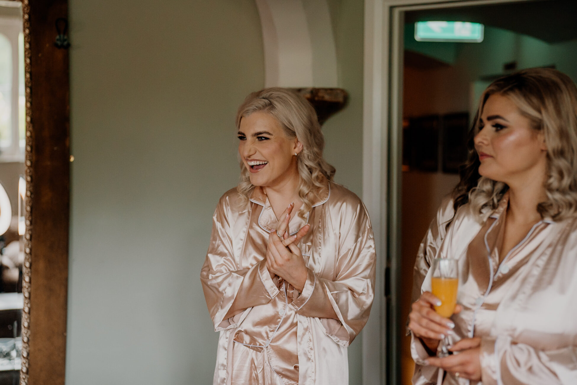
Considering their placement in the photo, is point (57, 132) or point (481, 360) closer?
point (481, 360)

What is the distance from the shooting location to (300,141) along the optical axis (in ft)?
6.38

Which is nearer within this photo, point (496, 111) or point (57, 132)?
point (496, 111)

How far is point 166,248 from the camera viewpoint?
2764 millimetres

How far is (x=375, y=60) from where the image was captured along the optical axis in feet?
8.30

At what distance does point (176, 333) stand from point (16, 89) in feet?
5.02

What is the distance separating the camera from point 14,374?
101 inches

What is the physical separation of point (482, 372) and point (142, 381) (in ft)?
6.70

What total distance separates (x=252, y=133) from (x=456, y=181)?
277 cm

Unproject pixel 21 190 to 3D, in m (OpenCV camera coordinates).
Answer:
(-1.36, -0.01, 2.53)

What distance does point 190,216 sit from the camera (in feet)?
9.16

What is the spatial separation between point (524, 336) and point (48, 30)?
253cm

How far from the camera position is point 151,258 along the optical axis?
2.75 metres

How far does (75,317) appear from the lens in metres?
2.66

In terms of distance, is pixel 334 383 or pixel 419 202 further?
pixel 419 202

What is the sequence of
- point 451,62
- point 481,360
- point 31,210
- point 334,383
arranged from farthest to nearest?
point 451,62
point 31,210
point 334,383
point 481,360

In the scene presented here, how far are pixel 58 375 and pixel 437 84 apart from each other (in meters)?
3.52

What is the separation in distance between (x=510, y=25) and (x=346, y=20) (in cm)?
119

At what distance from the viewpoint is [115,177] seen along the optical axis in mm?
2703

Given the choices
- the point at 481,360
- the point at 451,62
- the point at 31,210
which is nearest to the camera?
the point at 481,360

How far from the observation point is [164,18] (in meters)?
2.73

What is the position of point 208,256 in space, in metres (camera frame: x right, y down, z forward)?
(-0.31, 0.25, 1.91)

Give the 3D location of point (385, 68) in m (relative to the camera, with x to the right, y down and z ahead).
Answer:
(0.50, -0.63, 2.54)
